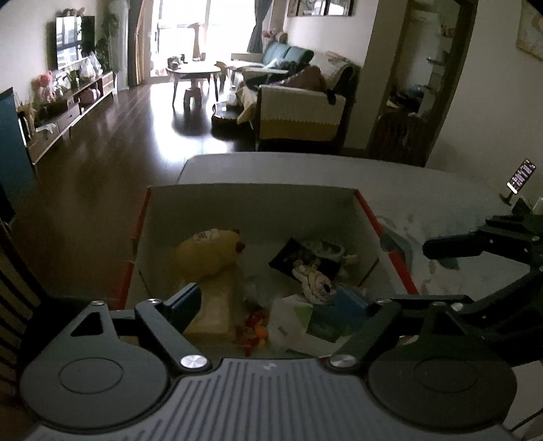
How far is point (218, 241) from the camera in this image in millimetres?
259

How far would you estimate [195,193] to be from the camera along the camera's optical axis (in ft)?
0.974

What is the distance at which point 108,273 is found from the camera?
3.665 feet

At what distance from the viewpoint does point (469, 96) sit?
863 millimetres

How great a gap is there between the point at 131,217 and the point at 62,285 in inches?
24.24

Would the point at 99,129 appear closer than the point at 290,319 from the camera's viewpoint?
No

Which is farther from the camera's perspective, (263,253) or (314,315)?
(263,253)

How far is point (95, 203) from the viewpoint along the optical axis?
1.447 metres

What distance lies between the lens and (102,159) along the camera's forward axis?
1820mm

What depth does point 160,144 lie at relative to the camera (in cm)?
209.4

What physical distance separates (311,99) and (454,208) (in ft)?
4.931

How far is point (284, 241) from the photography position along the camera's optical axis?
0.375m

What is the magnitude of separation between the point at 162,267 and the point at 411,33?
536.1cm

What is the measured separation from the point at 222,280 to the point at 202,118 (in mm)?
2751

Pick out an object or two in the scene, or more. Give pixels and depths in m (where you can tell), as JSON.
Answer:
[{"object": "yellow plush", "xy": [209, 253], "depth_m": 0.254}, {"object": "small doll", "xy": [314, 280], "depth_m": 0.256}, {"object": "open cardboard box", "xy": [251, 200], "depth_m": 0.318}, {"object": "stand", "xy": [507, 199]}, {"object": "black packet", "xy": [299, 258], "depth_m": 0.306}, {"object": "grey table", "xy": [424, 190], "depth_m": 0.587}]

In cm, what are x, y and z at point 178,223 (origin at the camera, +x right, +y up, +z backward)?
(-11.9, 0.5, -32.0)

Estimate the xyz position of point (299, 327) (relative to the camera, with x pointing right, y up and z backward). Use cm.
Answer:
(3.3, -10.8, -25.7)

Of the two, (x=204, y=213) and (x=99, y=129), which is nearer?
(x=204, y=213)
